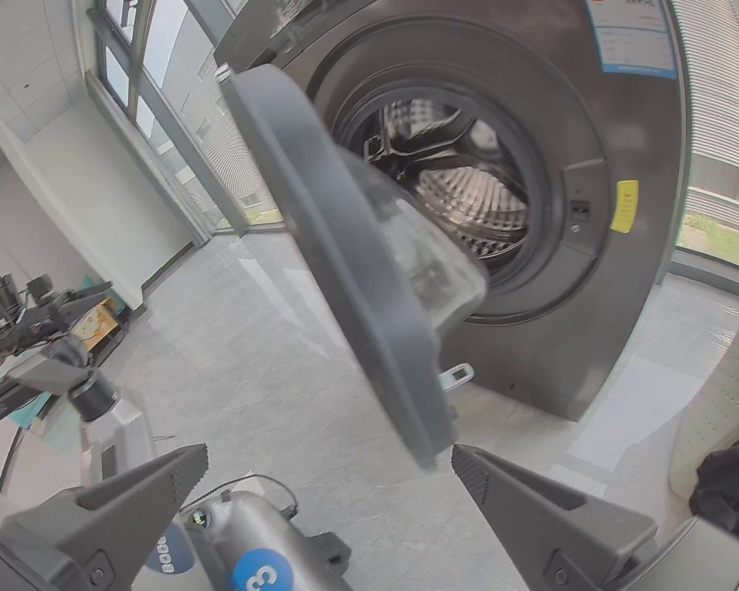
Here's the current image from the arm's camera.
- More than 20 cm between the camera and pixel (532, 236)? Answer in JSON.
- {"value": true}
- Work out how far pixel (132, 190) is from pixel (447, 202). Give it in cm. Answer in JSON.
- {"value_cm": 385.9}
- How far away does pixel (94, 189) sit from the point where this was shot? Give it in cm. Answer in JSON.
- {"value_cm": 206.9}
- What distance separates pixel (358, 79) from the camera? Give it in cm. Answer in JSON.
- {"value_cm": 27.1}
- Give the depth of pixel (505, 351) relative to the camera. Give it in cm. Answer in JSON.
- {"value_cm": 46.2}
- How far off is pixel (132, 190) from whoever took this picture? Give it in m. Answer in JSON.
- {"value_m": 2.458}
